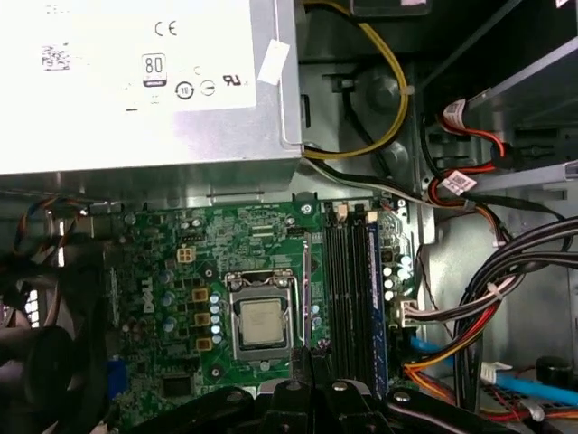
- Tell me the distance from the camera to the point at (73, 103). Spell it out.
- One hundred twenty-five millimetres
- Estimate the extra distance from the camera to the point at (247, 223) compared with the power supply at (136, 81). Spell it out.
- One hundred forty-three millimetres
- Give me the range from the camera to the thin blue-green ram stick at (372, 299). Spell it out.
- Two hundred fifty-eight millimetres
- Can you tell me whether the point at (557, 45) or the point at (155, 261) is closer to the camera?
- The point at (557, 45)
